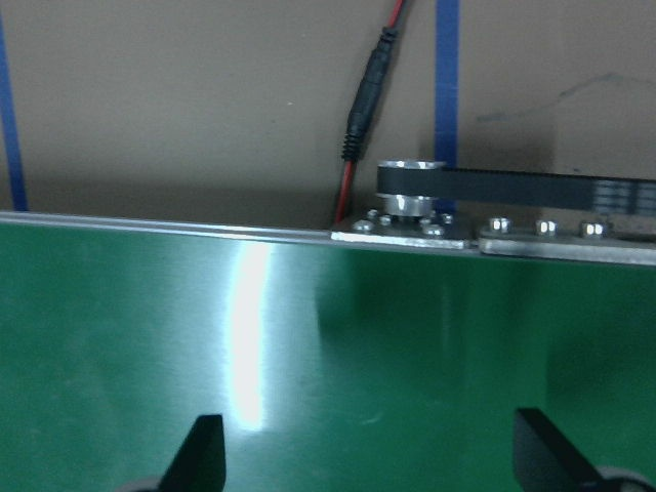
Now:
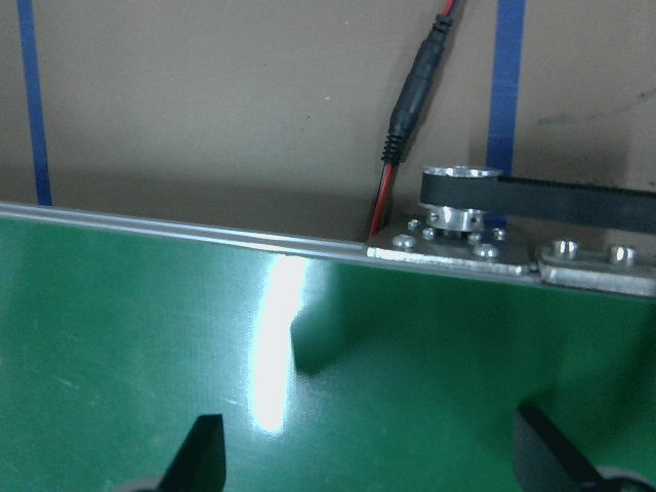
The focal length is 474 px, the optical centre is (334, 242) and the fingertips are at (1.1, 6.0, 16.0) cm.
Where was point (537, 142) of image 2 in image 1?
[477, 137]
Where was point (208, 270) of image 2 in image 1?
[193, 261]
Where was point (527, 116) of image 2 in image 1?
[467, 114]
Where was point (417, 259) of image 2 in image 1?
[375, 240]
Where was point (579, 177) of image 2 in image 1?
[514, 166]
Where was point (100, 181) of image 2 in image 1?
[77, 188]
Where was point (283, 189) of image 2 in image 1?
[254, 187]
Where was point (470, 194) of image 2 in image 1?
[421, 183]
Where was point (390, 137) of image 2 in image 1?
[348, 137]
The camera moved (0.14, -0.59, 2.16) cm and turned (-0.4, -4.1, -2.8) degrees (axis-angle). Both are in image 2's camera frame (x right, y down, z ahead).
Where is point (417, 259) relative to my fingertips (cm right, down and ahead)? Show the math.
Same point in image 1: (375, 240)
Lens distortion: small
Without the rotation = (375, 240) rotated by (0.4, 4.1, 2.8) degrees = (410, 240)
Disparity in y = 240 - 259 = -19 px
Pixels from centre = 240 - 242 = -2 px
Depth = (focal length · move down - pixels from centre · move ahead) / disparity = (474 · (-0.59) - (-2) · 2.16) / (-19) = (-279.66 - (-4.32)) / (-19) = -275.34 / (-19) = 14.5 cm
Right of the camera = (x - centre x) · depth / focal length = (417 - 334) · 14.5 / 474 = 2.5 cm
Down from the camera = (y - centre y) · depth / focal length = (259 - 242) · 14.5 / 474 = 0.5 cm
Offset = (right, down, depth) - fingertips = (2.5, 0.5, 14.5) - (1.1, 6.0, 16.0) = (1.4, -5.5, -1.5) cm
Would the fingertips close on that exact spot? no
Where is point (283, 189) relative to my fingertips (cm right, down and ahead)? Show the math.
Same point in image 1: (254, 187)
Lens distortion: small
Without the rotation = (254, 187) rotated by (0.4, 4.1, 2.8) degrees = (291, 181)
Disparity in x = 291 - 283 = 8 px, too small to triangulate
Depth by eye ≈ 22.4 cm
Right of the camera = (x - centre x) · depth / focal length = (283 - 334) · 22.4 / 474 = -2.4 cm
Down from the camera = (y - centre y) · depth / focal length = (189 - 242) · 22.4 / 474 = -2.5 cm
Offset = (right, down, depth) - fingertips = (-2.4, -2.5, 22.4) - (1.1, 6.0, 16.0) = (-3.5, -8.5, 6.4) cm
Would the fingertips close on that exact spot? no
